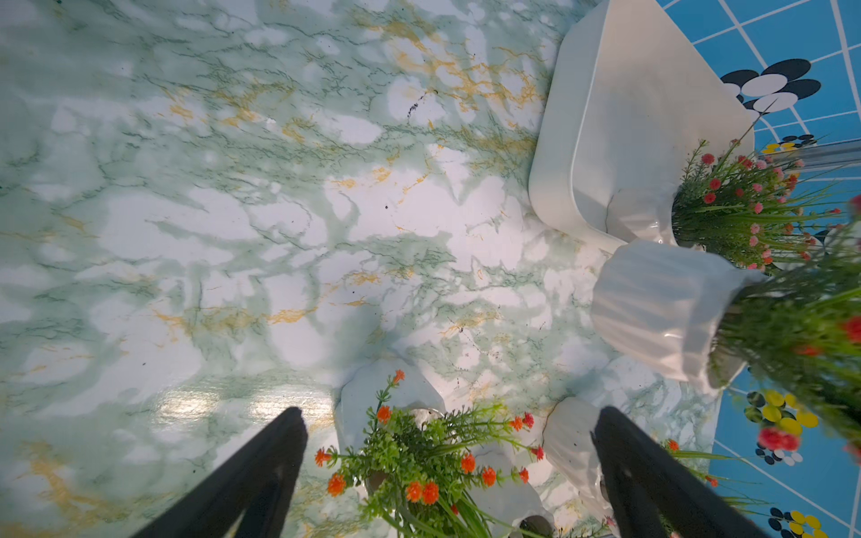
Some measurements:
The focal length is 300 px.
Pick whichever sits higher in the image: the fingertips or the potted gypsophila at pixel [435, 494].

the fingertips

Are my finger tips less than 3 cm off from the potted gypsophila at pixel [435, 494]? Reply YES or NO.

NO

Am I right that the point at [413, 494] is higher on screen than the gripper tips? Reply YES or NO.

NO

